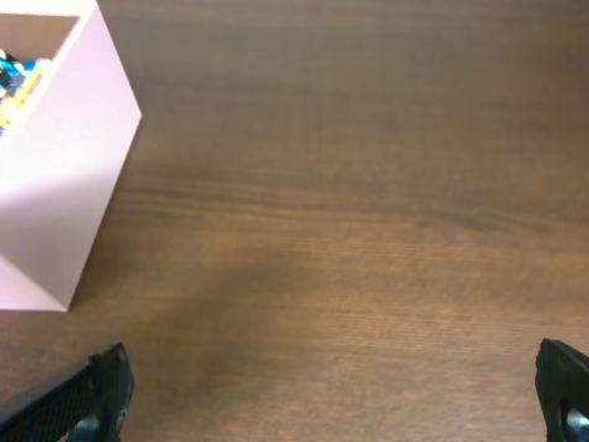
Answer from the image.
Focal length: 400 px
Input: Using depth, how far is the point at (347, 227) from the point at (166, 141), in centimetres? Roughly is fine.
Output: About 18 cm
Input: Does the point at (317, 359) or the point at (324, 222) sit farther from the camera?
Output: The point at (324, 222)
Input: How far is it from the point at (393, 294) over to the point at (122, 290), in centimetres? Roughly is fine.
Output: About 18 cm
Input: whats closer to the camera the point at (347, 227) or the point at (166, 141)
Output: The point at (347, 227)
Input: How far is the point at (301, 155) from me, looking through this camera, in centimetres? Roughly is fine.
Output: About 35 cm
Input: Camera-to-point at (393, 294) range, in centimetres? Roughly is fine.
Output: About 27 cm
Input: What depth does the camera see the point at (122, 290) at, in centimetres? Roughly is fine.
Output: About 28 cm
